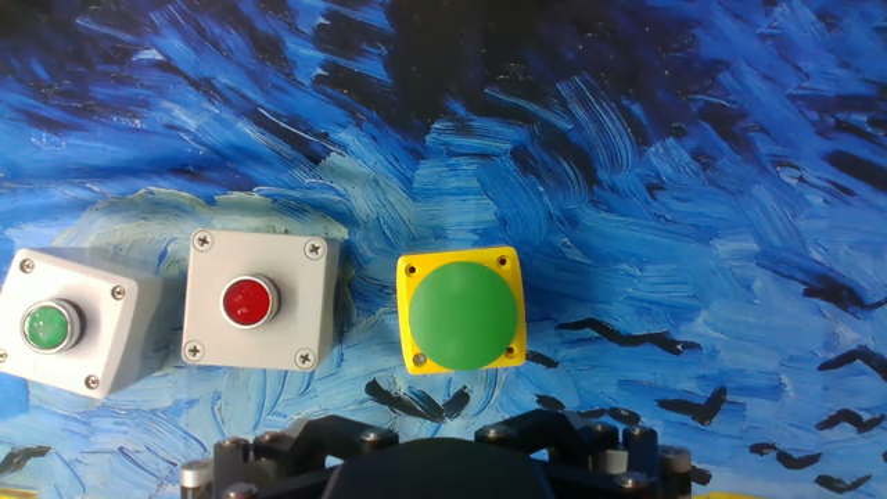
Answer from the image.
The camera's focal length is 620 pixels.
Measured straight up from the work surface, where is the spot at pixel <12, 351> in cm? 7.1
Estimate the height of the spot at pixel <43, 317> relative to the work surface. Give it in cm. 8.3
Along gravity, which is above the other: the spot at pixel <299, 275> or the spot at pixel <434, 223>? spot at pixel <299, 275>
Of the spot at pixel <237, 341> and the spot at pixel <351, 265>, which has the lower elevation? spot at pixel <351, 265>
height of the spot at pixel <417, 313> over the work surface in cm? 8.3
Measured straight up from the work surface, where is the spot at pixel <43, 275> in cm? 7.1
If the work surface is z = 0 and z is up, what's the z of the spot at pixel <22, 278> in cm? 7.1
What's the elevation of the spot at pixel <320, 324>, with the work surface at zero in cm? 7.9
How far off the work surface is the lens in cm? 42.1
